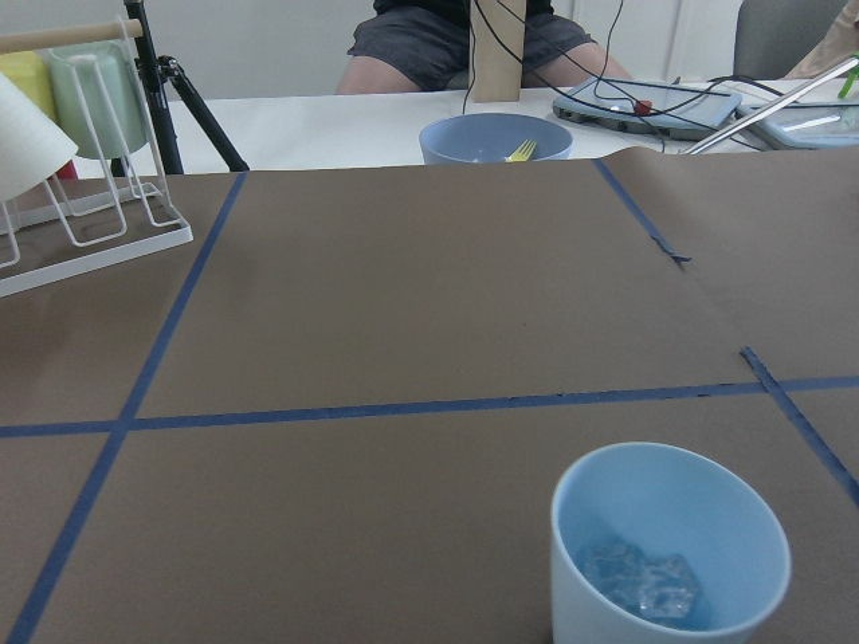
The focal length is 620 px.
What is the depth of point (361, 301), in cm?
48.0
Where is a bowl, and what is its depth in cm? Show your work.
Pixel: (485, 137)
Edge pixels: (419, 139), (570, 135)
Apparent size = √((570 − 419)² + (139 − 135)²) = 151 px
Physical size ≈ 19.7 cm
Depth = focal length × physical size / apparent size = 620 × 19.7 / 151 = 80.9 cm
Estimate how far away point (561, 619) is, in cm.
22.9
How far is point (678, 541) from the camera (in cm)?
25.6
